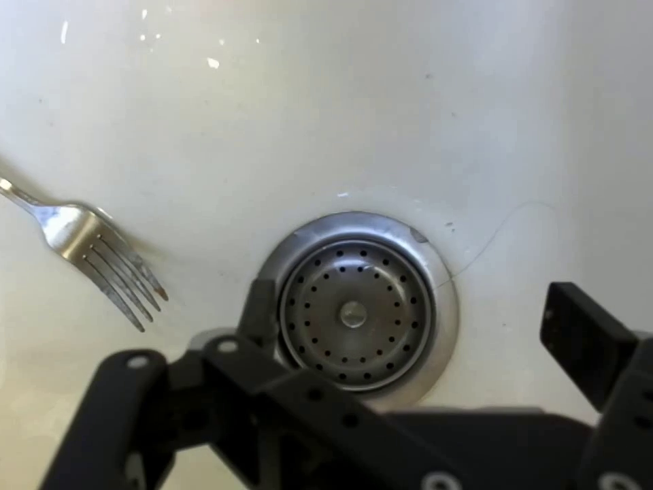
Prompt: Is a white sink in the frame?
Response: yes

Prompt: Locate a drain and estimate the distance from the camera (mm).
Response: (445, 320), 268 mm

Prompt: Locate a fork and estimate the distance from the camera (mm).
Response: (69, 231), 240 mm

